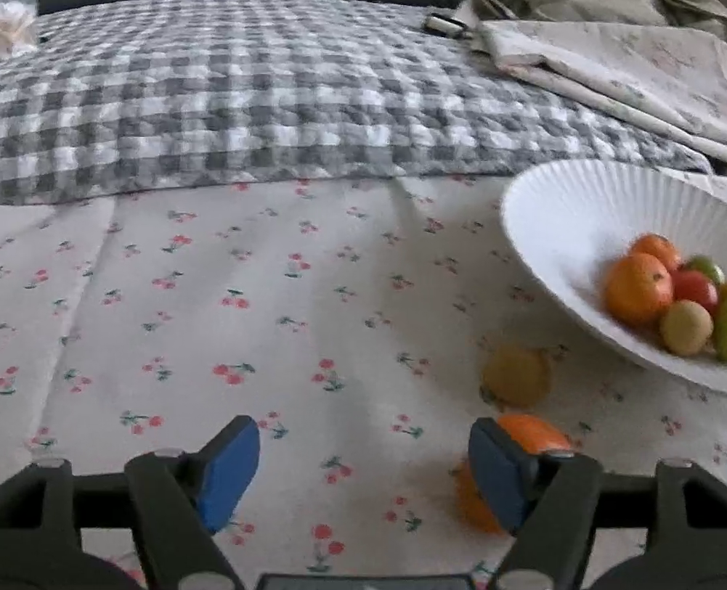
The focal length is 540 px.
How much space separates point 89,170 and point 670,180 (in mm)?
400

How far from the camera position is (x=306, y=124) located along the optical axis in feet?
1.16

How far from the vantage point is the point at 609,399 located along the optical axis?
8.96 inches

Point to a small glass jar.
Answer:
(3, 19)

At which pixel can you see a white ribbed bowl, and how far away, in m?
(559,218), 0.303 m

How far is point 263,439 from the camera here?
0.21 m

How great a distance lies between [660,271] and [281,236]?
0.21m

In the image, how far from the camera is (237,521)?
0.582ft

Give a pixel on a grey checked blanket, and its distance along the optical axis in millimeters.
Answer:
(228, 104), 350 millimeters

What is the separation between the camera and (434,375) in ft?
0.77

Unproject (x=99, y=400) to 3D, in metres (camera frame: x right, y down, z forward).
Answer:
(-0.115, 0.046, 0.213)

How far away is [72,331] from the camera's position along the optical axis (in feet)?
0.80

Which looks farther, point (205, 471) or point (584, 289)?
point (584, 289)

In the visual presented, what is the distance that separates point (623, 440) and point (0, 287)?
13.16 inches

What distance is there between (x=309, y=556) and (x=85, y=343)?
0.15 m

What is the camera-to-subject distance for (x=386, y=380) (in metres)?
0.23

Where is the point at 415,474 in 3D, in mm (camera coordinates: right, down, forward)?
(19, 68, 195)

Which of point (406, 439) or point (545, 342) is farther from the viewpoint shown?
point (545, 342)

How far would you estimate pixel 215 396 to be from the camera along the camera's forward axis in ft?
0.72

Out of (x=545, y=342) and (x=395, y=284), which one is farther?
(x=395, y=284)
